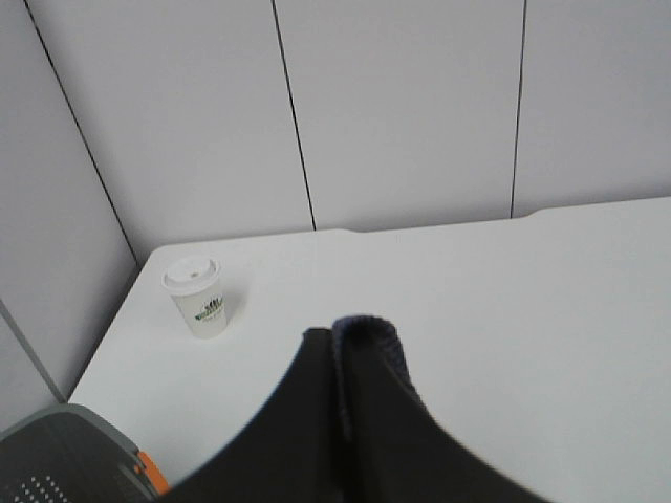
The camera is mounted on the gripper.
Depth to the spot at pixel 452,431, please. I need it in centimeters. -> It's 65.1cm away.
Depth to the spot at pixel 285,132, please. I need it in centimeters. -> It's 98.4cm away.
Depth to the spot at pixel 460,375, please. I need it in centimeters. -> It's 72.2cm away.
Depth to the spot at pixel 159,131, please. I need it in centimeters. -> It's 98.8cm away.
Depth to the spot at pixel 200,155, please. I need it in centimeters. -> It's 101.4cm away.
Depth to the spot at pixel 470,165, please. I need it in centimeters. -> It's 101.3cm away.
